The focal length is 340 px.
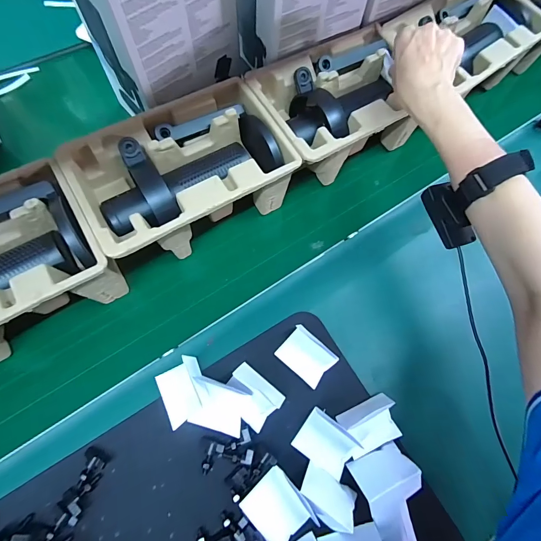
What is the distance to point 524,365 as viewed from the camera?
0.27 meters

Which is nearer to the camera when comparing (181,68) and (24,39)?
(181,68)

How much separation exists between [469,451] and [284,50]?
1.720ft

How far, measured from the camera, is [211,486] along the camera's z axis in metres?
0.35

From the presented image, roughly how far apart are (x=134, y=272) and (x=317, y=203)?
26.8 centimetres

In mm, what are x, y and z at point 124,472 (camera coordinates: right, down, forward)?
(-146, 202, 352)

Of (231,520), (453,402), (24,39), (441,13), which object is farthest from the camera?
(24,39)

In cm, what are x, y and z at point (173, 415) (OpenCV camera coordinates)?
(-10.1, 15.2, 36.5)

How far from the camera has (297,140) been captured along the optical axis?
14.66 inches

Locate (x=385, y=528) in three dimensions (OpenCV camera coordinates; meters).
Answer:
(0.113, 0.250, 0.333)

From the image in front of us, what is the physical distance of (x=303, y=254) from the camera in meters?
0.46

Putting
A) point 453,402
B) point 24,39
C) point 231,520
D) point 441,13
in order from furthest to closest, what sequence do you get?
point 24,39 > point 441,13 > point 453,402 > point 231,520

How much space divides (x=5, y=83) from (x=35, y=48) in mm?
347

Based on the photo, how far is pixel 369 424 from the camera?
370 millimetres

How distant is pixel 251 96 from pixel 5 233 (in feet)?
1.01

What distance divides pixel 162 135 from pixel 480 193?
0.34 m

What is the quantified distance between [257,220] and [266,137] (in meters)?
0.13

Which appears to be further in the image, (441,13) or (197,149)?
(441,13)

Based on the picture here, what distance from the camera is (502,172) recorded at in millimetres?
287

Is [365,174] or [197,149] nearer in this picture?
[197,149]

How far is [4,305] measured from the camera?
0.31 metres

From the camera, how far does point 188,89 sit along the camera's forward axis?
42.8 centimetres

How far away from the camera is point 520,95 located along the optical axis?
0.64 m
